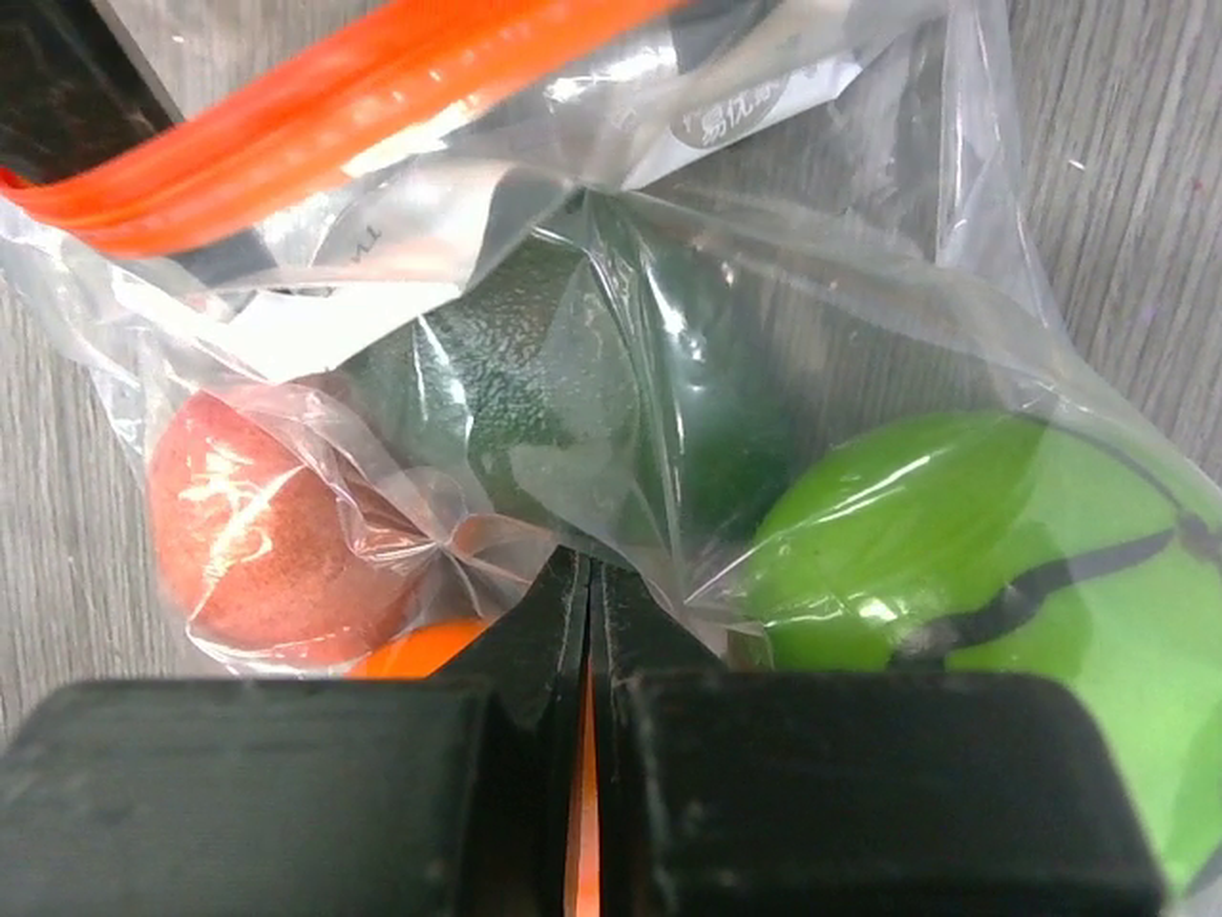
If this image were projected onto a thin translucent screen, which side of the green fruit located at (986,539) would the brown fruit located at (260,568) seem to be on, left or right, to someone standing behind the screen?
Answer: Right.
Would a block dropped immediately to the image-left of the brown fruit located at (260,568) crowd the space between the brown fruit located at (260,568) and the green fruit located at (986,539)?
Answer: No.
